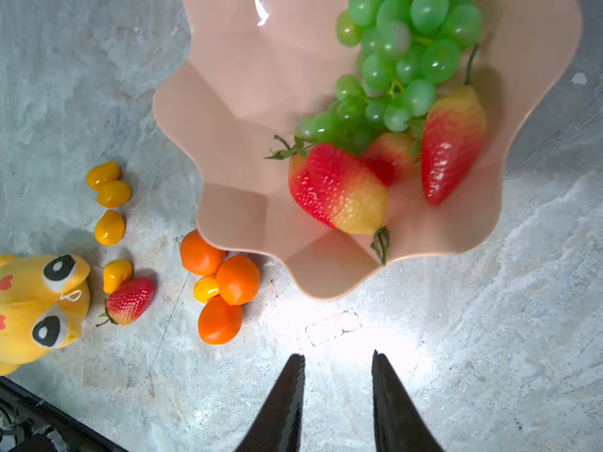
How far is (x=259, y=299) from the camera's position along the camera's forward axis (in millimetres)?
266

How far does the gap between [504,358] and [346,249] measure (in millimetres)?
144

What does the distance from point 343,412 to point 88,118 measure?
16.80 inches

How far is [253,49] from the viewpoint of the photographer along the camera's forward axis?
212mm

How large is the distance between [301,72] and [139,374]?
1.265 feet

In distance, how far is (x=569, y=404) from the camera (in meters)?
0.160

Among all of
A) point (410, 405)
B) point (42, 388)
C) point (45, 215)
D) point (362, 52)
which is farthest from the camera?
point (42, 388)

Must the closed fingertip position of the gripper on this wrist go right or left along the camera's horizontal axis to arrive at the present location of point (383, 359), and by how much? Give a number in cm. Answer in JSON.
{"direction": "right", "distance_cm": 1.7}

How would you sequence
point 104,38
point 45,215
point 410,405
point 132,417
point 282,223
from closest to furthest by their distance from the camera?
point 410,405 < point 282,223 < point 104,38 < point 132,417 < point 45,215

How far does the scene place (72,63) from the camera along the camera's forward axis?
0.348 m

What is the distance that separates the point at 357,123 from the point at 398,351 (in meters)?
0.177

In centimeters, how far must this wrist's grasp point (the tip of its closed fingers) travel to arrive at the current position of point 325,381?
17.4

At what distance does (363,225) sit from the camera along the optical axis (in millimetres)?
145

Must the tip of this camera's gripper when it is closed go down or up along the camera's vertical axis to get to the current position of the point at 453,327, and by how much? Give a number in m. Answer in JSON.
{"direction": "down", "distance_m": 0.026}

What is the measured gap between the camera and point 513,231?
6.54 inches

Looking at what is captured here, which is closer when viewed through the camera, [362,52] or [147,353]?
[362,52]

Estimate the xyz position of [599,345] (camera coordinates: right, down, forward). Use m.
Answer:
(0.206, 0.078, 0.150)

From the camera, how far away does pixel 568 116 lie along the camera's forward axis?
0.146m

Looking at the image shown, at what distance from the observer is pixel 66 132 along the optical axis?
0.366 metres

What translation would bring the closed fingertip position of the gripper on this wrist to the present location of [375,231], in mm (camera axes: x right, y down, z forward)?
(34, -46, 57)

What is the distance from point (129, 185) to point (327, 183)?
0.923 feet

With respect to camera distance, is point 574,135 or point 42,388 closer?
point 574,135

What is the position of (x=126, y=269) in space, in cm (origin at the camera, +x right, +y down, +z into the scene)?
(-20.1, 4.8, 32.9)

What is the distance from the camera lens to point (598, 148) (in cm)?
14.1

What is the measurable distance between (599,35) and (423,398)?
27.5cm

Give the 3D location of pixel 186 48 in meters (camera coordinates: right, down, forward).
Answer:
(-0.114, -0.170, 0.275)

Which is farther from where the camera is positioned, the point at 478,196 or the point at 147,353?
the point at 147,353
